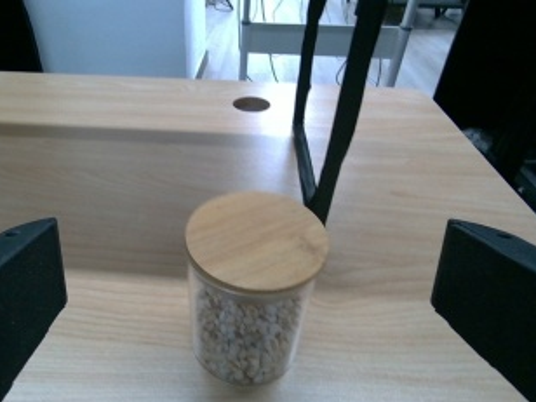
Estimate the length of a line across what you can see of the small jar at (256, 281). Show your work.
True size: about 9.7 cm
Edges: (256, 192), (256, 385)
Size in pixels = 385 - 192 = 193 px
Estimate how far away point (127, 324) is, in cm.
21.7
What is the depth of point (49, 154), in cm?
36.0
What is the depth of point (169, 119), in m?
0.421
